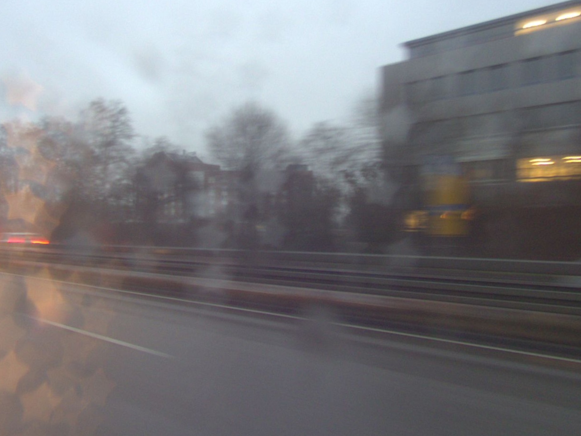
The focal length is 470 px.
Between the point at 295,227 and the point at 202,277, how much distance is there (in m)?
22.9

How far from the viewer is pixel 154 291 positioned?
39.9 feet

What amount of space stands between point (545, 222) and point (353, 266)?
18.1m

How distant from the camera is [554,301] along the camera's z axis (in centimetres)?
734

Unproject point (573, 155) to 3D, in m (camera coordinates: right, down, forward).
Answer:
(14.09, -3.03, 25.33)

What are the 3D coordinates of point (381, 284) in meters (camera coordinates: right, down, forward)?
(1.66, 1.19, 8.94)

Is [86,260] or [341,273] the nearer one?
[341,273]

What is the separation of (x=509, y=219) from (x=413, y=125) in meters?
7.38

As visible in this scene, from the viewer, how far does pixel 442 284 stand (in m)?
8.25

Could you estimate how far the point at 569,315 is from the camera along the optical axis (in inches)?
286

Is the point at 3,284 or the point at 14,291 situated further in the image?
the point at 3,284

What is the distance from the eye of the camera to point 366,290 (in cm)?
903

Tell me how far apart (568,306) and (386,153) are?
79.0 ft

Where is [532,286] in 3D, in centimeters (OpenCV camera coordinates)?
(392, 109, 817)

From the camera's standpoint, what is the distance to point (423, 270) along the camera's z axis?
866cm

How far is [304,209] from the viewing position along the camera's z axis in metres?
34.4

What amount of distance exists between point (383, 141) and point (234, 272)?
21562 millimetres

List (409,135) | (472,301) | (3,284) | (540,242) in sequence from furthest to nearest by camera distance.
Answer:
(409,135), (540,242), (3,284), (472,301)

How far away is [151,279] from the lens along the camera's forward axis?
1465 centimetres

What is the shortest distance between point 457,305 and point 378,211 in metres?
26.0

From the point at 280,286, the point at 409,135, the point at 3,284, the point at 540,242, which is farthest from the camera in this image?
the point at 409,135

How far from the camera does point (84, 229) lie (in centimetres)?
4870

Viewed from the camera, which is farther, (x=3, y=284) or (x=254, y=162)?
(x=254, y=162)
